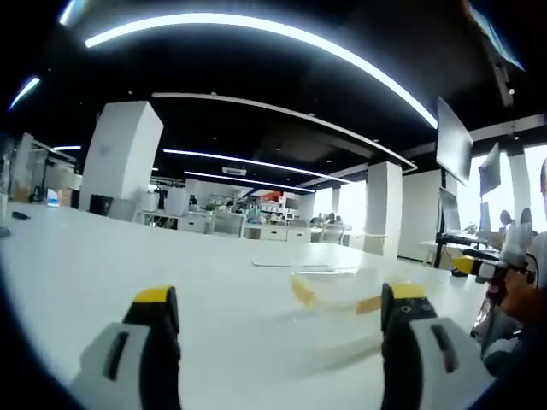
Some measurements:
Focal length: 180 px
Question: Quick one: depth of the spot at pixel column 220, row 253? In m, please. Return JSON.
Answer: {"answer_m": 0.69}

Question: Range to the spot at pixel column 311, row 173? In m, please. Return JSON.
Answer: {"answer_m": 5.72}

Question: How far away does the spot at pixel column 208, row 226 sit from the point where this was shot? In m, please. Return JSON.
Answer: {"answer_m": 2.38}

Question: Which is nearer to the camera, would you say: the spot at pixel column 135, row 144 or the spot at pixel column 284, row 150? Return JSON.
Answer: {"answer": "spot at pixel column 135, row 144"}

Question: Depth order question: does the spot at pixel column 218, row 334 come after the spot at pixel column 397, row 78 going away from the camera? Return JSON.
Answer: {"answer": false}

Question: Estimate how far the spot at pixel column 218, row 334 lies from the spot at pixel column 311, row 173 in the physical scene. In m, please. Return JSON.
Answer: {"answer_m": 5.78}

